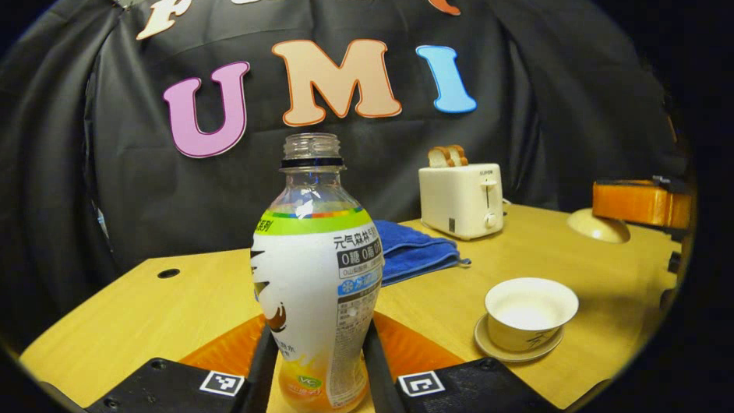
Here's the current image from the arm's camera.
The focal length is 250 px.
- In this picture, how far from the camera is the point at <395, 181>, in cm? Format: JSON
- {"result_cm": 71}
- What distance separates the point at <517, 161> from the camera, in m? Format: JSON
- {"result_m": 0.82}
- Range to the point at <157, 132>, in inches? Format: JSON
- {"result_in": 19}
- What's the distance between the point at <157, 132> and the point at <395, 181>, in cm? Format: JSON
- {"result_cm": 71}
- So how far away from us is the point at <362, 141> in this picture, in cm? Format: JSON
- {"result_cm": 67}
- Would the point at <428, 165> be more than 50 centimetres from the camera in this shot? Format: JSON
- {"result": true}
